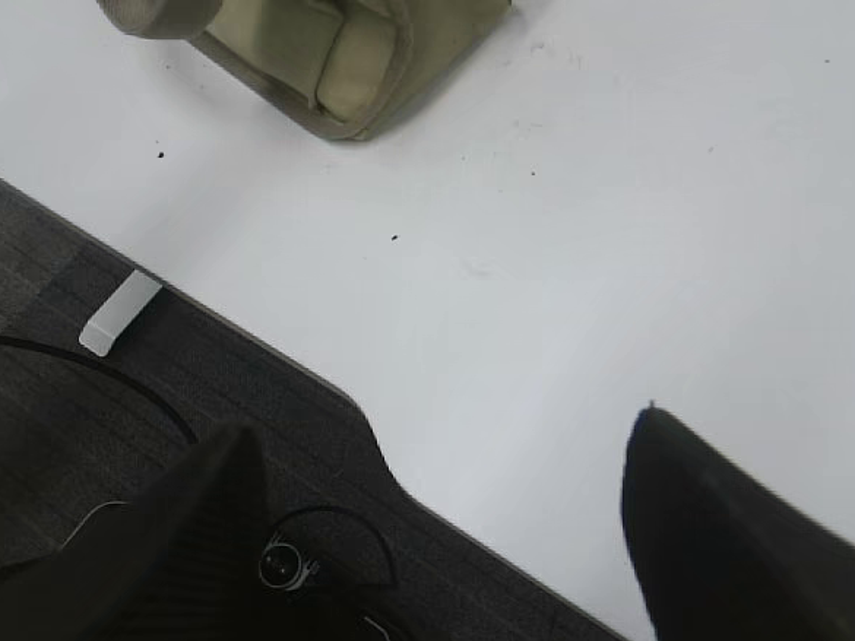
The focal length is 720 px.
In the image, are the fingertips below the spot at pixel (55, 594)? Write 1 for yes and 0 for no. 0
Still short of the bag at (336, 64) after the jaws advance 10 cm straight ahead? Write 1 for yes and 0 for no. 1
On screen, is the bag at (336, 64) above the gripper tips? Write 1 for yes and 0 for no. 1
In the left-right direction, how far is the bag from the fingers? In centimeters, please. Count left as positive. +5.2
